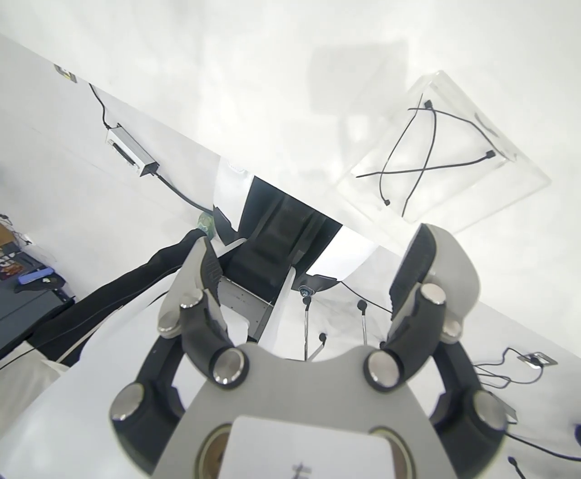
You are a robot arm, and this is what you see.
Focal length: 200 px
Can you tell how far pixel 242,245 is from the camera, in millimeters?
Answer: 662 mm, roughly.
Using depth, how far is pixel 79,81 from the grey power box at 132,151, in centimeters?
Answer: Roughly 41.3 cm in a straight line.
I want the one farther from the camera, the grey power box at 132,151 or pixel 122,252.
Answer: Pixel 122,252 is further.
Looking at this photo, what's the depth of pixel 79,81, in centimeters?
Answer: That's 106.4 cm.
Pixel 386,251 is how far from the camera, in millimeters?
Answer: 1050 mm from the camera.
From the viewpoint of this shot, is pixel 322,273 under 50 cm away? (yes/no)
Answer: no
